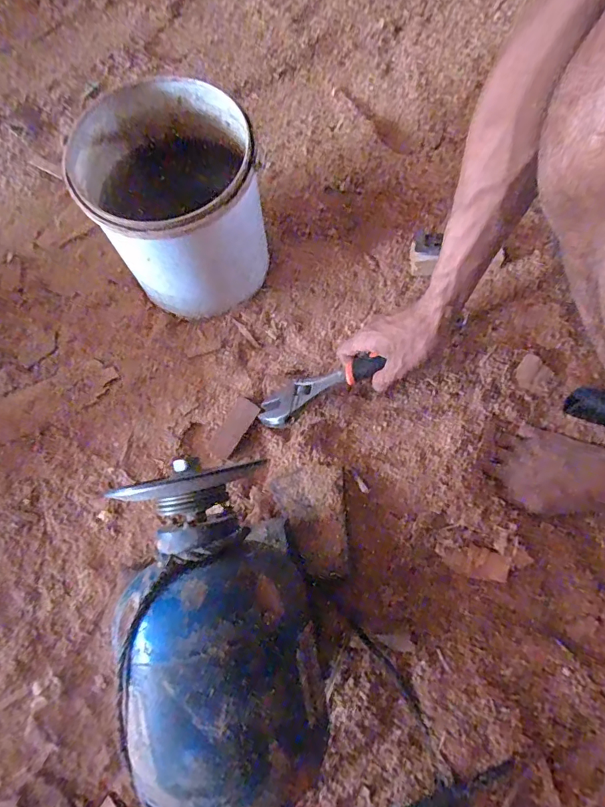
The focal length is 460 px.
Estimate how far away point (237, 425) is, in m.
0.527
